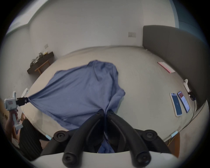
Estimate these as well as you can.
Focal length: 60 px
Operator: what depth is the shirt at (81, 90) at
Answer in centimetres. Answer in a sentence.
Robot: Judging by eye, the shirt at (81, 90) is 34.1 cm from the camera.
Operator: need distance point (153, 124) to the shirt at (81, 90)
Answer in centimetres. Answer in a sentence.
Robot: Point (153, 124) and the shirt at (81, 90) sit about 39.8 cm from each other.
Operator: How far off is point (138, 114) from whoever took this picture? Answer in centimetres. Tell me briefly.
Robot: Point (138, 114) has a depth from the camera of 21.6 cm.
Operator: how far away is point (83, 33) from point (139, 79)
Answer in centimetres. Tell me briefly.
Robot: The straight-line distance between point (139, 79) and point (83, 33) is 136.8 cm.
